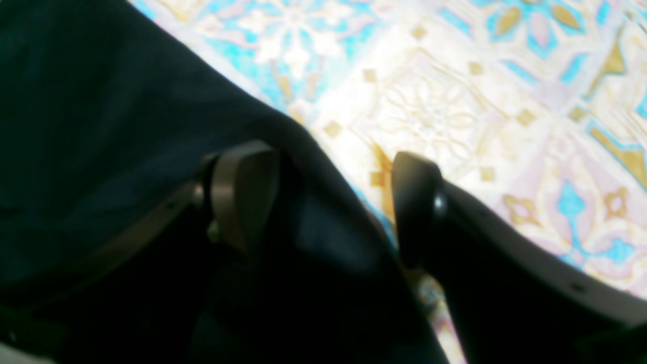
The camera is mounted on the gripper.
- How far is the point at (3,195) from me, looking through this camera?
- It's about 5.2 inches away.
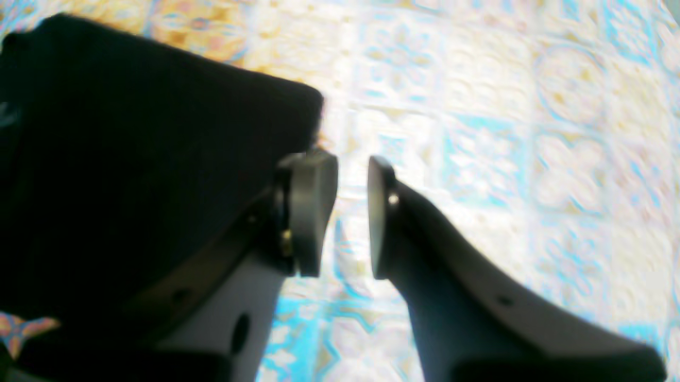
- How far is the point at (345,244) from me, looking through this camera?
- It's about 9.8 inches away.
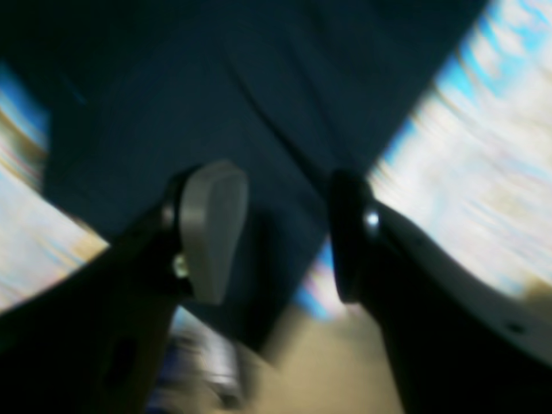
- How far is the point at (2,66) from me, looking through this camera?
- It's about 7.2 inches away.
